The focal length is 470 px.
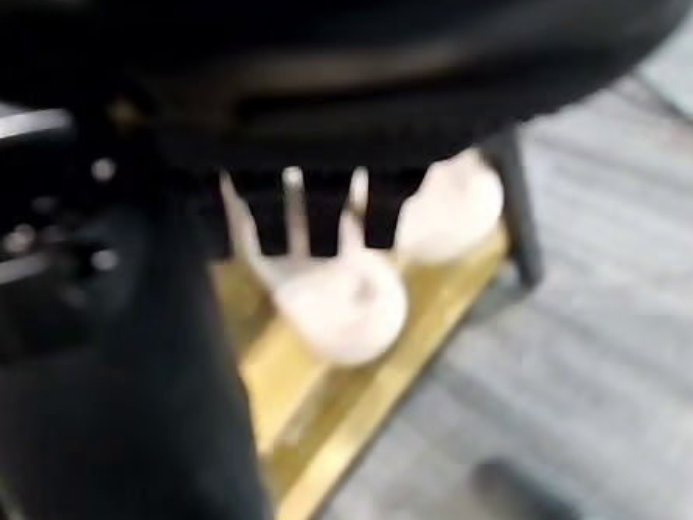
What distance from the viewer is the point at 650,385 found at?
20.98 inches

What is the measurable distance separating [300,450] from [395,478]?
13.5 centimetres

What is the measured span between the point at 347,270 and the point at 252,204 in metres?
0.274

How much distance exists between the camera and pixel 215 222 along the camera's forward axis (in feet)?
0.372

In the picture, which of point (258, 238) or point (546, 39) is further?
point (258, 238)

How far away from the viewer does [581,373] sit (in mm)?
563

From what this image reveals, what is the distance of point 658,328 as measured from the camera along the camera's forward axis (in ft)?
1.796

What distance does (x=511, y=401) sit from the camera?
22.99 inches

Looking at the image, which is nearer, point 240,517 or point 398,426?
point 240,517

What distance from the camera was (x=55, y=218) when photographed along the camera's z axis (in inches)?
2.41

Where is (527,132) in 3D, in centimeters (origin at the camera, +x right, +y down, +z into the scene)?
(26.1, -18.6, 69.0)

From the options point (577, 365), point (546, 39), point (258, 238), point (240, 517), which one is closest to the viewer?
point (546, 39)

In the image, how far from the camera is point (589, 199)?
622mm

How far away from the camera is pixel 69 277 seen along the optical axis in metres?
0.059

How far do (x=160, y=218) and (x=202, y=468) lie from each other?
50mm

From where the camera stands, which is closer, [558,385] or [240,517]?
[240,517]

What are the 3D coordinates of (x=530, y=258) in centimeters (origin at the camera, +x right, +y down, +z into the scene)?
(22.1, -0.3, 57.6)

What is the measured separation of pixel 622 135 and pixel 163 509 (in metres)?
0.703

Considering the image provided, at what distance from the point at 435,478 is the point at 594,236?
361mm

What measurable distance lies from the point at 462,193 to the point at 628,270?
1.070 feet

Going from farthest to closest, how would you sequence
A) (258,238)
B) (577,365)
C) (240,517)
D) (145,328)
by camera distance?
(577,365), (258,238), (240,517), (145,328)

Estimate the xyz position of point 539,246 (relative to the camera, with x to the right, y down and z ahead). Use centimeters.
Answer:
(25.4, -2.0, 63.0)

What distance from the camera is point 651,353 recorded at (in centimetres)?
54.2
